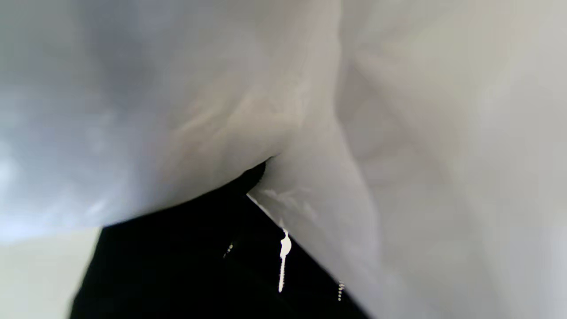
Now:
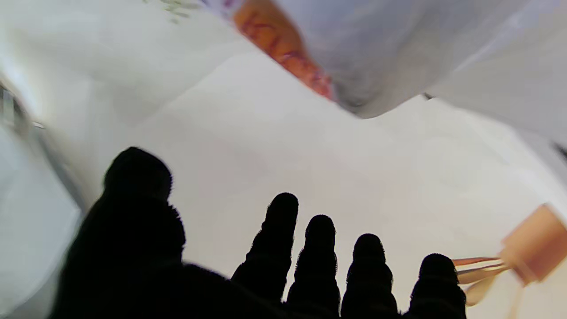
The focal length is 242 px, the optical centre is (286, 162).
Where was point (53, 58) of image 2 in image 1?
out of view
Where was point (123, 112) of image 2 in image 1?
out of view
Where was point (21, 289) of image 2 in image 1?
out of view
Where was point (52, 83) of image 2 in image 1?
out of view
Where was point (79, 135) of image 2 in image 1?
out of view
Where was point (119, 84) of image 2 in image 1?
out of view
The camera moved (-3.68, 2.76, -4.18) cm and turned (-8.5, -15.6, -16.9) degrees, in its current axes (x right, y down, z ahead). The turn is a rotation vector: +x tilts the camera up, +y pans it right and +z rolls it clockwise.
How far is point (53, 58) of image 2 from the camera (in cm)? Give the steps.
Same point in image 1: out of view, so can't triangulate
Depth ≈ 42.9 cm
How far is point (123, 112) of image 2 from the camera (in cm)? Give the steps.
Same point in image 1: out of view, so can't triangulate
Depth ≈ 41.4 cm
